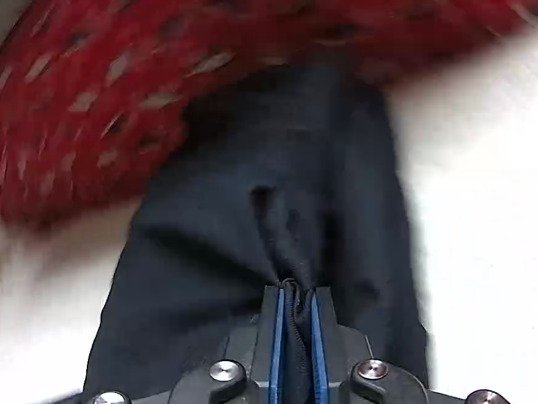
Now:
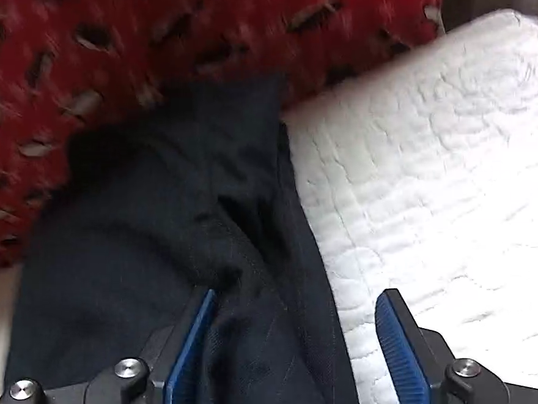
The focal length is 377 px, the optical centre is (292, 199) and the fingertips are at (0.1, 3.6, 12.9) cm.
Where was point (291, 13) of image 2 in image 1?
[403, 3]
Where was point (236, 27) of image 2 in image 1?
[355, 9]
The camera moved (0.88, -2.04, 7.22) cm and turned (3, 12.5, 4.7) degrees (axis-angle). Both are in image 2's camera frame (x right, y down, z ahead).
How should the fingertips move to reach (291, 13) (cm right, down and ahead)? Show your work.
In image 1: (403, 3)
Lens distortion: too large to triangulate
Depth by eye: about 21.3 cm
Right of the camera: about 0.0 cm
Down from the camera: about -11.4 cm
Offset = (right, down, depth) - fingertips = (0.0, -11.4, 21.3) - (0.1, 3.6, 12.9) = (-0.1, -15.0, 8.4) cm
Between the fingers? no
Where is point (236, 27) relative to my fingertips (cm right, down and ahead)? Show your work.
In image 1: (355, 9)
Lens distortion: too large to triangulate
Depth by eye: about 21.3 cm
Right of the camera: about -3.5 cm
Down from the camera: about -10.6 cm
Offset = (right, down, depth) - fingertips = (-3.5, -10.6, 21.3) - (0.1, 3.6, 12.9) = (-3.6, -14.2, 8.4) cm
Between the fingers? no
